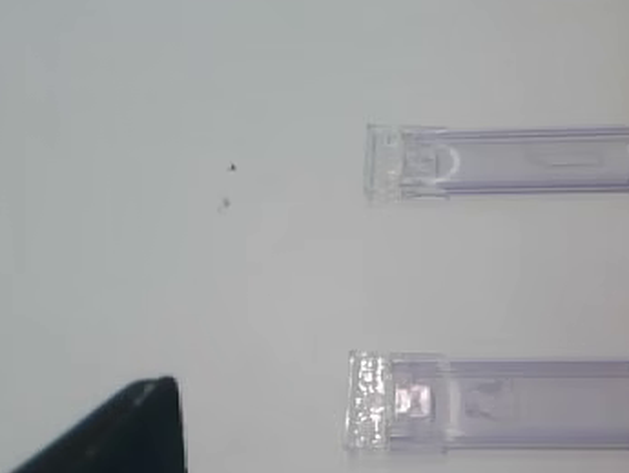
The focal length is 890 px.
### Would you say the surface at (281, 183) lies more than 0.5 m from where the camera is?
No

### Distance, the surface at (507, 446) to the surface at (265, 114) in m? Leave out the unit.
0.195

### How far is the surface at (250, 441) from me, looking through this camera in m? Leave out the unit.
0.335

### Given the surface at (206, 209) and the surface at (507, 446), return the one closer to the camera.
surface at (507, 446)

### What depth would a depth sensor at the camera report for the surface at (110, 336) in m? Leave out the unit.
0.371

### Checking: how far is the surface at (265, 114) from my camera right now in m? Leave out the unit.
0.426

